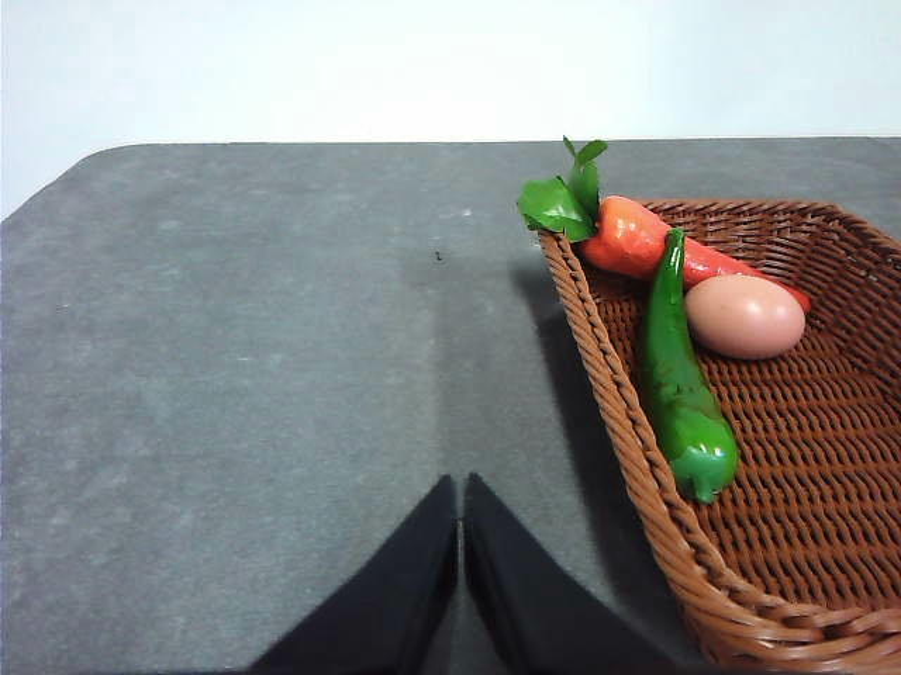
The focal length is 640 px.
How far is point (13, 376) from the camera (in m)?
0.347
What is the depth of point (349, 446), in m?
0.306
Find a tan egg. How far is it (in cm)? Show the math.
Pixel: (742, 315)
Opposite edges: (746, 274), (746, 359)
Size in pixels = 359 - 274 = 85 px
Physical size ~ 4.5 cm
Depth = focal length * physical size / size in pixels = 640 * 4.5 / 85 = 33.9 cm
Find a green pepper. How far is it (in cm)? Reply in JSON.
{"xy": [683, 387], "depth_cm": 28.0}
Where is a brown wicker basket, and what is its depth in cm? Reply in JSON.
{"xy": [789, 563], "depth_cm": 24.1}
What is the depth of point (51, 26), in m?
0.617
